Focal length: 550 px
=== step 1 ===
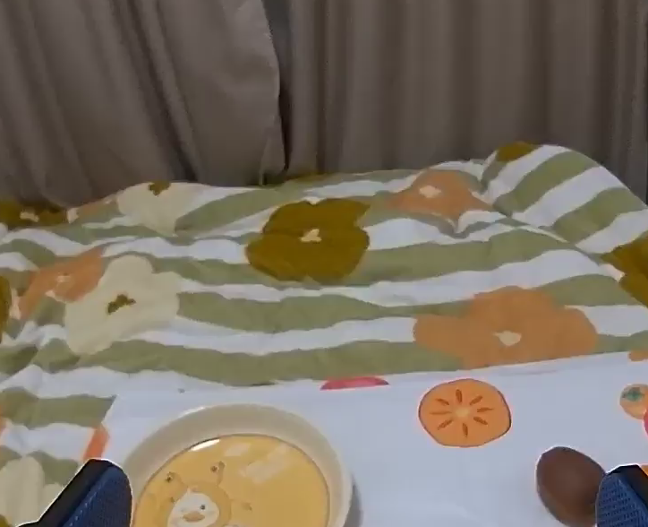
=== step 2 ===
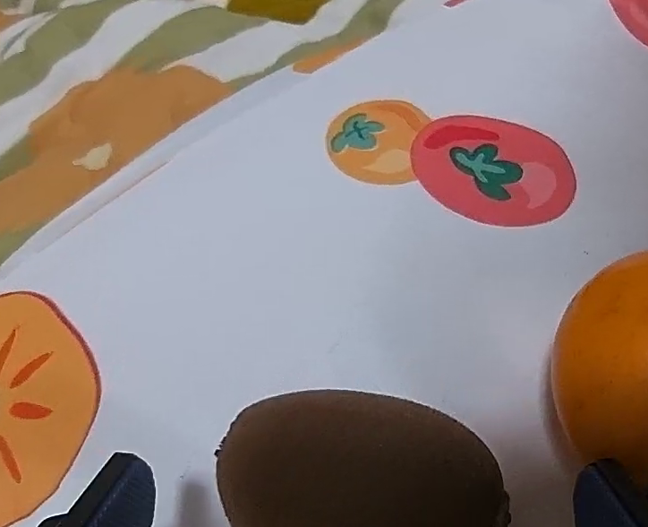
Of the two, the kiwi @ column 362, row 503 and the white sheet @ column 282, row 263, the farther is the white sheet.
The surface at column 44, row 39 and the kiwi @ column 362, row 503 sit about 656 millimeters from each other.
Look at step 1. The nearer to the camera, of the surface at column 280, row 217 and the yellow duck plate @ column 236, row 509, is the yellow duck plate @ column 236, row 509.
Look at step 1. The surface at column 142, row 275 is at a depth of 1067 millimeters.
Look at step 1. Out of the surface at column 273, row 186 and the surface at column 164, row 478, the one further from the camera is the surface at column 273, row 186.
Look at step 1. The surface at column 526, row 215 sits 1142 millimeters from the camera.
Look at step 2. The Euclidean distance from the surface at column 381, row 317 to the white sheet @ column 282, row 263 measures 37 millimeters.
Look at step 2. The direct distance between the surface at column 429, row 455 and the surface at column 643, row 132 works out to 178 millimeters.
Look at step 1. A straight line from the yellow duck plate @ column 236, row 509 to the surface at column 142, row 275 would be 754 millimeters long.
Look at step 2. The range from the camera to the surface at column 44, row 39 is 559 millimeters.
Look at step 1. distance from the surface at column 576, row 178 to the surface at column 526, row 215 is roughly 141 millimeters
